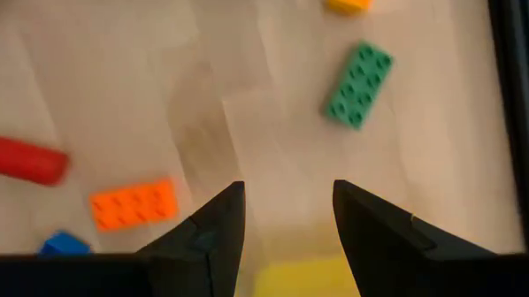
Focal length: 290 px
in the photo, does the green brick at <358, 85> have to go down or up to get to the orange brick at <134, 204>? down
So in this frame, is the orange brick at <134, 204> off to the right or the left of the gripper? left
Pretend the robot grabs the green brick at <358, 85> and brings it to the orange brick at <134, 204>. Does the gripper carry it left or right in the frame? left
